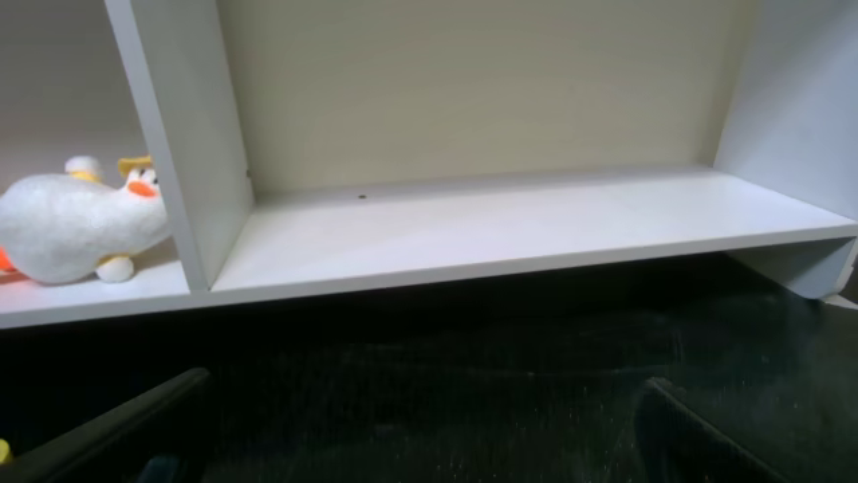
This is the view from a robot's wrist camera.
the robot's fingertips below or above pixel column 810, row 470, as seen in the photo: above
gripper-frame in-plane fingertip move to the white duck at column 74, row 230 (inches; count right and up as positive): (-9.2, -2.0)
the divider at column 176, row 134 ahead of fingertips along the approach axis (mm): 191
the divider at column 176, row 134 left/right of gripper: left
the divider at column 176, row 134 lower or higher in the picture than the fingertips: higher
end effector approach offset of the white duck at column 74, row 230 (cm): 17.8
